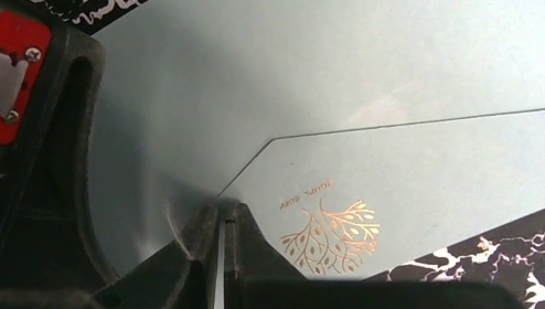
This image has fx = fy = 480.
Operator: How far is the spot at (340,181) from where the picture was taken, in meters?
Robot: 0.147 meters
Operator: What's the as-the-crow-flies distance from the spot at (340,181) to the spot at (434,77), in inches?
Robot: 1.6 inches
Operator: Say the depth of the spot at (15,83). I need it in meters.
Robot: 0.069 meters
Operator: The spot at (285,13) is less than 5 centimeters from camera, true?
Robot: No
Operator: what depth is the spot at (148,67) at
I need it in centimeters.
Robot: 13.3 centimeters
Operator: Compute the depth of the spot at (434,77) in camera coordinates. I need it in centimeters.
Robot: 13.4 centimeters
